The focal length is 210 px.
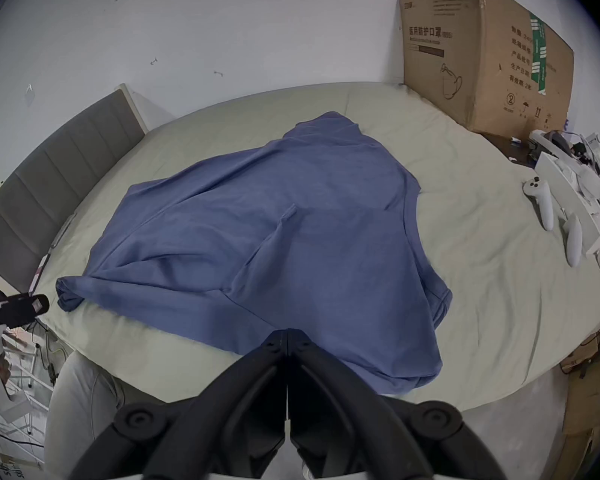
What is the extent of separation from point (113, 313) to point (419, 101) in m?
0.919

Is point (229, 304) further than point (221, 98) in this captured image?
No

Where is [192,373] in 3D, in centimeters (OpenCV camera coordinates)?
(-10.7, 13.5, 16.9)

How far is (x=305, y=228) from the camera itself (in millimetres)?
229

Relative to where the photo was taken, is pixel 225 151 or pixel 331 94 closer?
pixel 225 151

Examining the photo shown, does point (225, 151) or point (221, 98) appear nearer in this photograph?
point (225, 151)

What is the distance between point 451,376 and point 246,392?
18.5 centimetres

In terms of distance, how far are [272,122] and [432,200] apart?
1.375 feet

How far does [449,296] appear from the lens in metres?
0.177

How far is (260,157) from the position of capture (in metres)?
0.346

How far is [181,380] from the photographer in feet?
0.544

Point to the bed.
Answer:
[489, 252]

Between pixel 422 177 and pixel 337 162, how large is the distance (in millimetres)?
134

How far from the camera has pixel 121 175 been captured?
0.520 m

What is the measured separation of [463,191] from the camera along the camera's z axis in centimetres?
26.1

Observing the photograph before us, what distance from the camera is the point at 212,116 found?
662 millimetres

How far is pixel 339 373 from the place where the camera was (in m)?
0.071

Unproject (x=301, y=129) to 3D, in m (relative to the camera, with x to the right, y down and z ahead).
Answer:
(0.006, -0.232, 0.408)
